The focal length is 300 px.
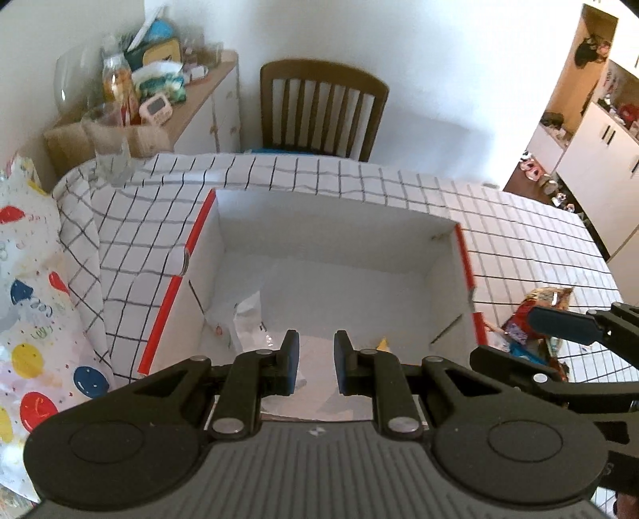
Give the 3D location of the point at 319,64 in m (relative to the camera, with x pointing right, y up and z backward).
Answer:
(0.011, 0.672, -0.839)

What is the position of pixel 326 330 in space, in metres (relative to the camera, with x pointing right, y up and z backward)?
(0.012, -0.072, -0.328)

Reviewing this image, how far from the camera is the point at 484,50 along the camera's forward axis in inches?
29.32

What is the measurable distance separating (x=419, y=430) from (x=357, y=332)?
279 millimetres

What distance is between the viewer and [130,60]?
518 millimetres

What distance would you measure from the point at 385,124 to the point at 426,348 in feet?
3.254

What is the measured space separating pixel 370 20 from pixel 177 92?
66.2 cm

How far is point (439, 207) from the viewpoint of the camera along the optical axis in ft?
1.561

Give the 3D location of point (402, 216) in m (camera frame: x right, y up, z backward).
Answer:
(0.093, 0.053, -0.311)

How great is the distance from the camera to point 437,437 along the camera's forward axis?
0.051 m

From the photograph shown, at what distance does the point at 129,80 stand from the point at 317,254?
0.508 m

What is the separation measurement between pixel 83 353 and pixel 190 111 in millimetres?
557

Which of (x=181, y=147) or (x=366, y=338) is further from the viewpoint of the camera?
(x=181, y=147)

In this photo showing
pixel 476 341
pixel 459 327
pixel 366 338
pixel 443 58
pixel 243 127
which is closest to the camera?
pixel 476 341

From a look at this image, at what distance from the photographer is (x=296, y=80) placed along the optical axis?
0.902m

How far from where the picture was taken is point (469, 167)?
1.189 metres

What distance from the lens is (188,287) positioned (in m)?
0.258

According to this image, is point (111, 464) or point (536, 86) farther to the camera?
point (536, 86)

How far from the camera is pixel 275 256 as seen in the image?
376 mm

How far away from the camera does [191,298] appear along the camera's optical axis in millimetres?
268

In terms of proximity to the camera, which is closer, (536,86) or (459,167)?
(536,86)

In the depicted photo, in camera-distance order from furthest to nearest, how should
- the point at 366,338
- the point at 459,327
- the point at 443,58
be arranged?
the point at 443,58 > the point at 366,338 > the point at 459,327

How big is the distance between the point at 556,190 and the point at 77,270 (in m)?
2.922
